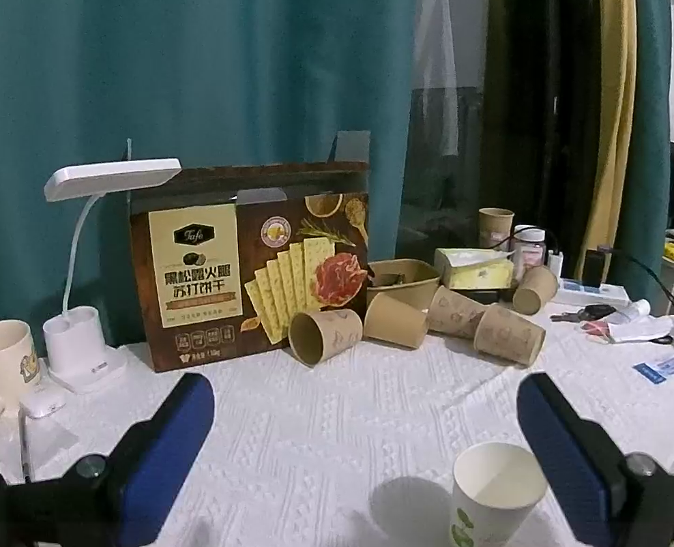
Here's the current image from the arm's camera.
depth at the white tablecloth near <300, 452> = 39.7 cm.
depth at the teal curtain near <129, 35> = 45.6 cm.
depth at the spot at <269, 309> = 57.0 cm.
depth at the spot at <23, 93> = 40.5 cm.
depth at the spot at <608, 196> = 102.4 cm.
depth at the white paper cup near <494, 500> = 23.9 cm.
